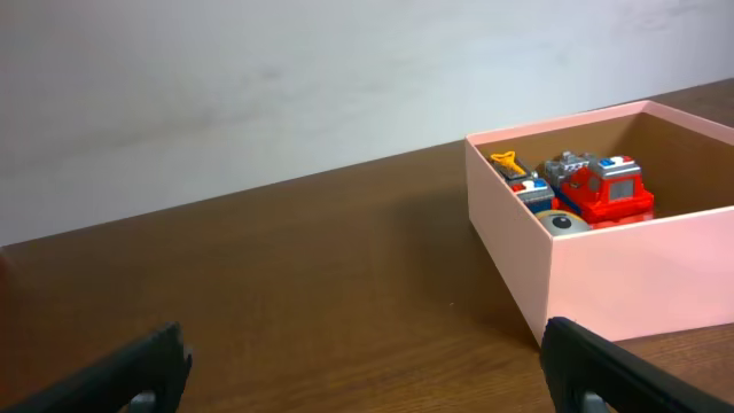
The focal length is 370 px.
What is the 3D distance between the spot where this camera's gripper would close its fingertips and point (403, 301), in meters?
0.255

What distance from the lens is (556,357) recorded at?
8.9cm

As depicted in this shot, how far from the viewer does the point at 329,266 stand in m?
0.409

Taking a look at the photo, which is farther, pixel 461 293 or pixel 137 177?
pixel 137 177

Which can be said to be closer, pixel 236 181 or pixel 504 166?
pixel 504 166

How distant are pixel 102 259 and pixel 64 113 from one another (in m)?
0.229

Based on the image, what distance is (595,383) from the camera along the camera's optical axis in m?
0.074

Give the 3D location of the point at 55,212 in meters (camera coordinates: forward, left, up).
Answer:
(0.617, 0.523, -0.008)

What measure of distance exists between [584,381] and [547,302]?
18.6cm

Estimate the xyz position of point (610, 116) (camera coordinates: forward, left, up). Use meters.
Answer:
(0.377, -0.248, 0.093)

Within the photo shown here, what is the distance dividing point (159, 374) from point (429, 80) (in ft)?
1.910

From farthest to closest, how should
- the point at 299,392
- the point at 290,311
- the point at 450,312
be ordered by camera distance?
the point at 290,311
the point at 450,312
the point at 299,392

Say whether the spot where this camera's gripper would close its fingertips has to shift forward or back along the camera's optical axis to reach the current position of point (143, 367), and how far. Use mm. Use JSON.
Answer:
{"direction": "back", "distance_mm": 19}

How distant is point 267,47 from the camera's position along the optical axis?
0.542m

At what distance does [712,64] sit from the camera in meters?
0.630

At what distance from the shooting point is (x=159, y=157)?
0.597 metres

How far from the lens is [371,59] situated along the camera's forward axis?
56.7 centimetres

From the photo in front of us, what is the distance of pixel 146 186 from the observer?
2.018ft

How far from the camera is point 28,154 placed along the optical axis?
570 mm

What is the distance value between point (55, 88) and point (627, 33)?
0.878 m

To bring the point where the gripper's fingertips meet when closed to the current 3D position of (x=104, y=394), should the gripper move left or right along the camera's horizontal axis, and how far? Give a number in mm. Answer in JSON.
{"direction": "left", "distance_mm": 46}

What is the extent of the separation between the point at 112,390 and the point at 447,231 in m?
0.381

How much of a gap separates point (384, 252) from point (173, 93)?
407 mm

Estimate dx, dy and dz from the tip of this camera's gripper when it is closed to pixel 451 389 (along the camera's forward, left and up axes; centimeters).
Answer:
(16.4, -5.9, -9.4)

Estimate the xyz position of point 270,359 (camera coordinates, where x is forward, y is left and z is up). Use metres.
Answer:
(0.315, 0.083, -0.129)

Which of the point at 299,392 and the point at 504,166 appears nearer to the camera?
the point at 299,392

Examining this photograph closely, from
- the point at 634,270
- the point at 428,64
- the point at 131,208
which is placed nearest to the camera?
the point at 634,270
